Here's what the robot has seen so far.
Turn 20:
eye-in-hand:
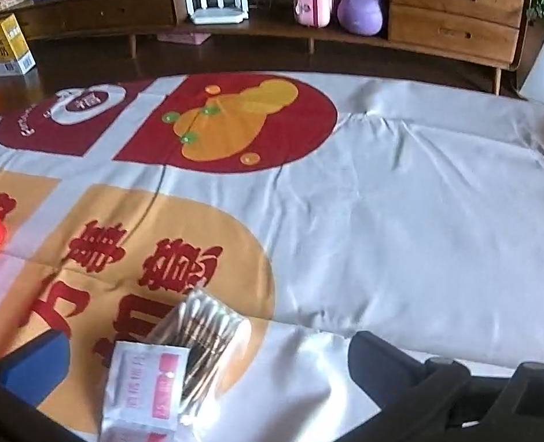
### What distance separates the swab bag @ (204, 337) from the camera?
254 mm

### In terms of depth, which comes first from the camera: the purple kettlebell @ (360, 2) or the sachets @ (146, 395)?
the sachets

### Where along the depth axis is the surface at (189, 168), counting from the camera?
421 mm

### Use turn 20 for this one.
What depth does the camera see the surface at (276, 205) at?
379 mm

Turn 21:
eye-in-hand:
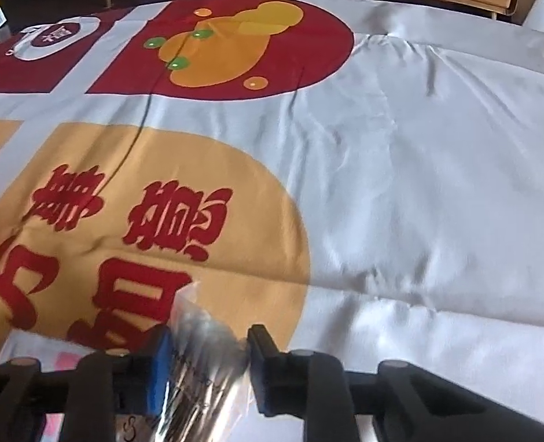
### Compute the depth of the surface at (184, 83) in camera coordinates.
340 mm

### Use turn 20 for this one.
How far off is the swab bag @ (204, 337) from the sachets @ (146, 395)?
50 mm

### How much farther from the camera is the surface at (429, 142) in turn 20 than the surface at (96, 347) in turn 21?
247 mm

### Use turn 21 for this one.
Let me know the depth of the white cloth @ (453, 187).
265 mm

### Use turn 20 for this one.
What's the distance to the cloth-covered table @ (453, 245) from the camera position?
342 mm

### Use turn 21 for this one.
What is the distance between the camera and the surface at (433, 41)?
389 mm

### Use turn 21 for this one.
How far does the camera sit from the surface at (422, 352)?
190 mm

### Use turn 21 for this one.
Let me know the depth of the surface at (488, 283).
220 mm

